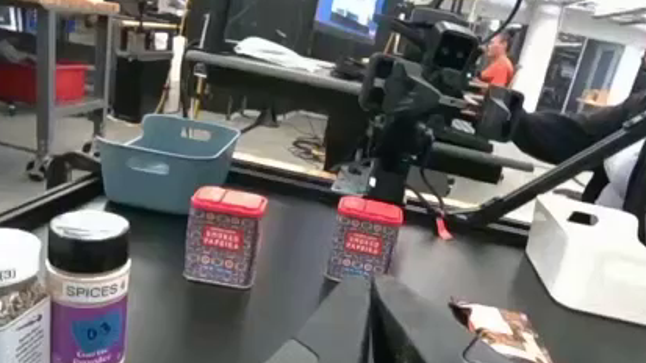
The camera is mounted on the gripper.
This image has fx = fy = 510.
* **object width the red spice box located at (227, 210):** 2.5 inches
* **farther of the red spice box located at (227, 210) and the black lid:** The red spice box
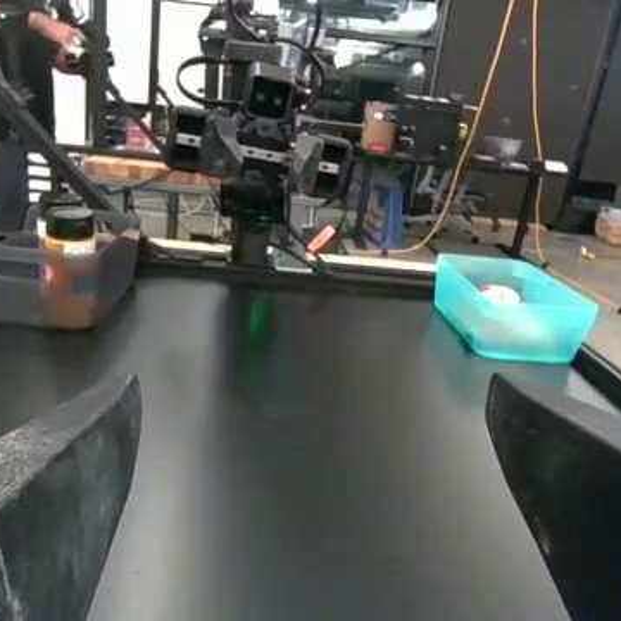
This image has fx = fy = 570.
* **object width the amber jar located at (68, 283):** 1.8 inches
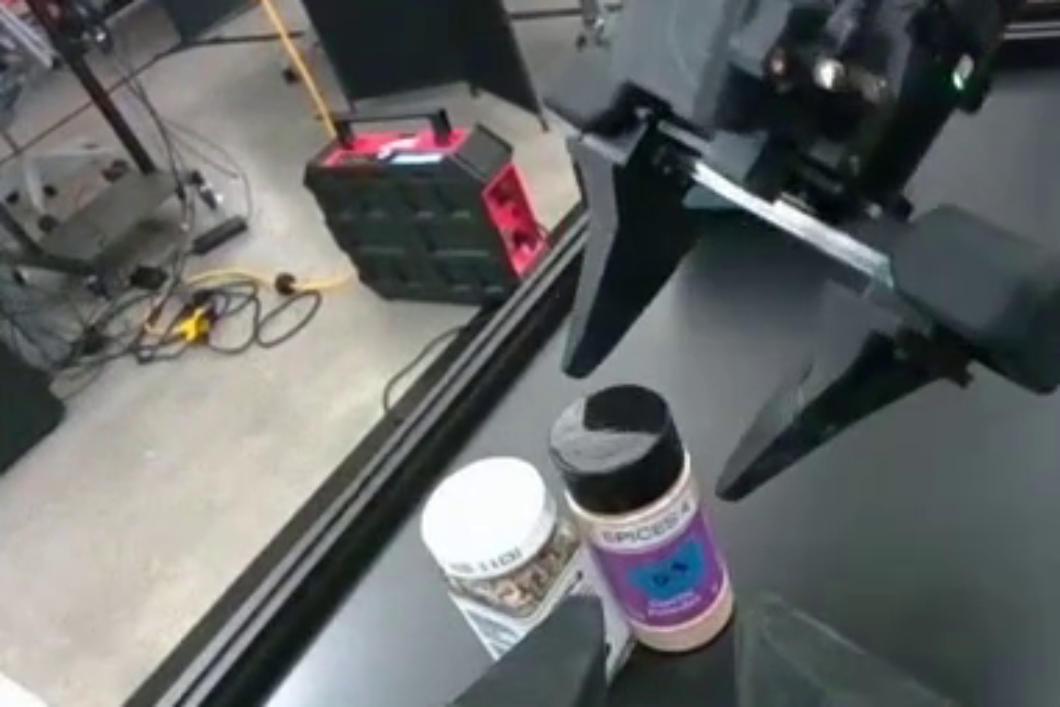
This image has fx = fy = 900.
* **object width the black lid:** 1.6 inches
